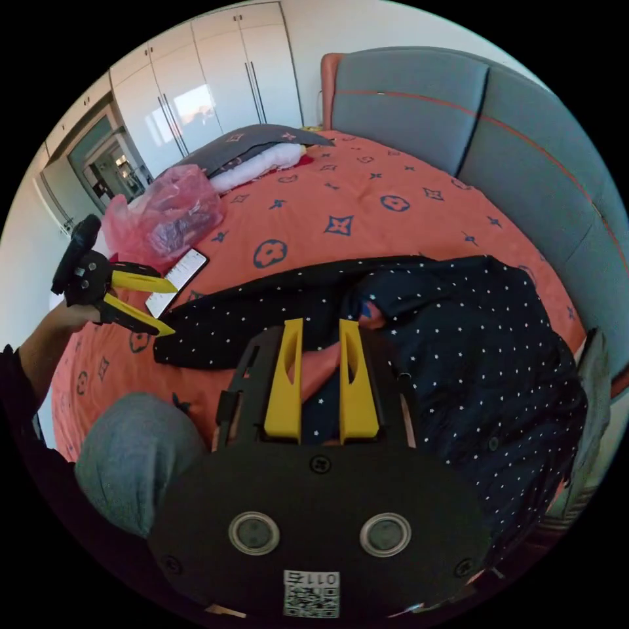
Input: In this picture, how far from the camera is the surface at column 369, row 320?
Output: 23.0 centimetres
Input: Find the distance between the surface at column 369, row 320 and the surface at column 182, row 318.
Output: 29.8 centimetres
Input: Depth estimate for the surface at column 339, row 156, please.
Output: 48.4 centimetres
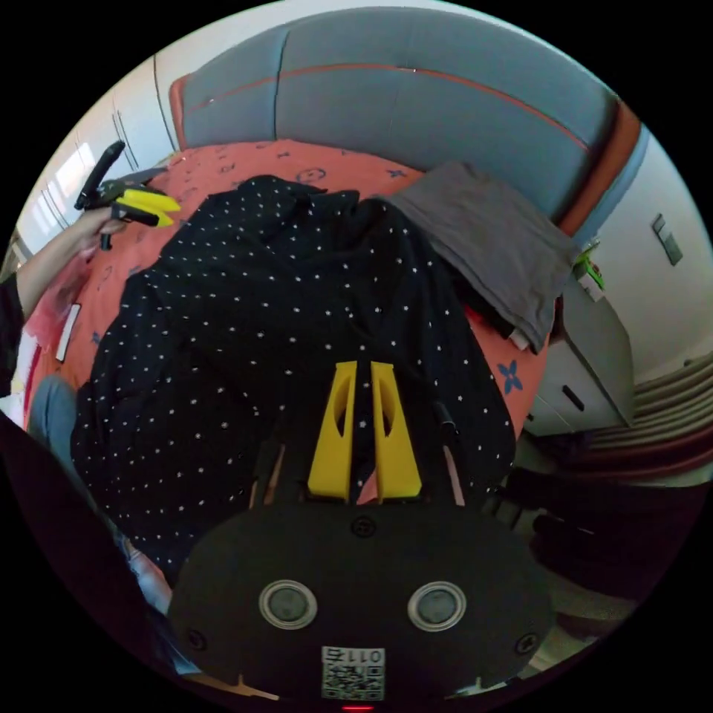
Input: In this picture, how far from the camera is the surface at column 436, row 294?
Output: 22.6 centimetres
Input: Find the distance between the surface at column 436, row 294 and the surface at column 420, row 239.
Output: 7.4 centimetres
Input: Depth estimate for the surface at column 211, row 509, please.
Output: 16.3 centimetres
